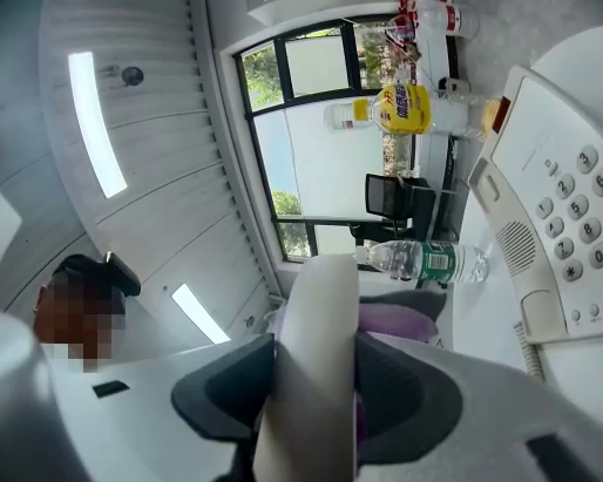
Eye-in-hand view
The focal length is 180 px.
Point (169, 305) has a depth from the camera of 1.77m.
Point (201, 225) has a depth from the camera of 2.20m.
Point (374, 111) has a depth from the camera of 0.20m.
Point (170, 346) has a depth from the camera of 1.72m.
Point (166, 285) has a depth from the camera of 1.75m.
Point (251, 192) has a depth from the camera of 2.70m.
